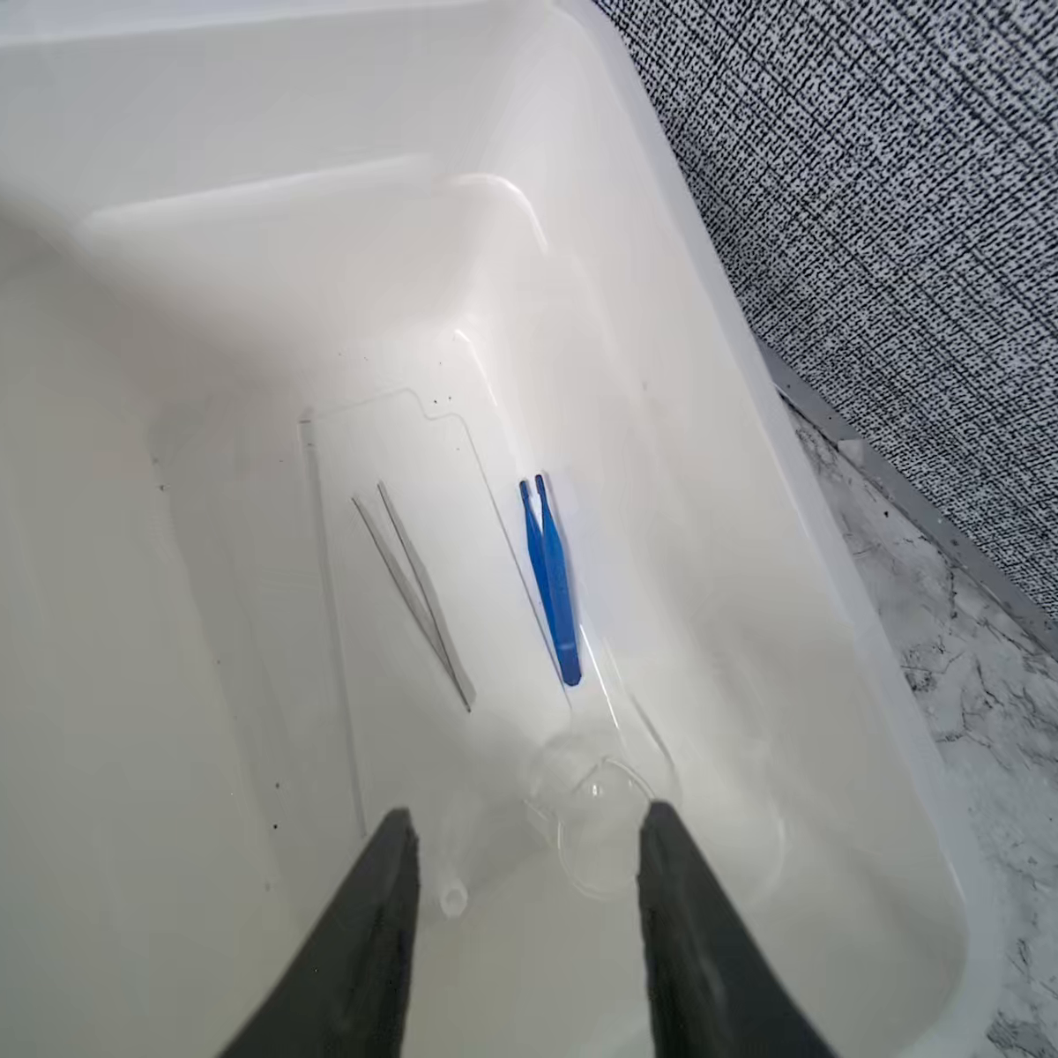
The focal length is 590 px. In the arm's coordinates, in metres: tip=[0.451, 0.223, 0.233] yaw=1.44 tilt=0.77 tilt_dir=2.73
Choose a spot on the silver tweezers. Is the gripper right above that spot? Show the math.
Silver tweezers: at (423, 600)
Where the gripper would land: (400, 734)
Offset right in the image ≈ 0.009 m
Offset up in the image ≈ 0.062 m
Image right, in the arm's axes = (cos(yaw), sin(yaw)) = (cos(1.44), sin(1.44)) = (0.130, 0.991)
Image up, in the arm's axes = (-sin(yaw), cos(yaw)) = (-0.991, 0.130)
Move = offset right * image right + offset up * image up = 0.009 * (0.130, 0.991) + 0.062 * (-0.991, 0.130) = (-0.060, 0.017) m
New position = tip + move = (0.451, 0.223) + (-0.060, 0.017) = (0.391, 0.240) m
Distance to move = sqrt((-0.060)^2 + 0.017^2) = 0.062 m
Lined up (within 0.02 m)? 0.062 >= 0.02, so no
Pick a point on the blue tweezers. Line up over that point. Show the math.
Blue tweezers: at (547, 556)
Where the gripper would land: (400, 734)
Offset right in the image ≈ 0.073 m
Offset up in the image ≈ 0.084 m
Image right, in the arm's axes = (cos(yaw), sin(yaw)) = (cos(1.44), sin(1.44)) = (0.130, 0.991)
Image up, in the arm's axes = (-sin(yaw), cos(yaw)) = (-0.991, 0.130)
Move = offset right * image right + offset up * image up = 0.073 * (0.130, 0.991) + 0.084 * (-0.991, 0.130) = (-0.074, 0.083) m
New position = tip + move = (0.451, 0.223) + (-0.074, 0.083) = (0.377, 0.306) m
Distance to move = sqrt((-0.074)^2 + 0.083^2) = 0.111 m
Lined up already (within 0.02 m)? 0.111 >= 0.02, so no
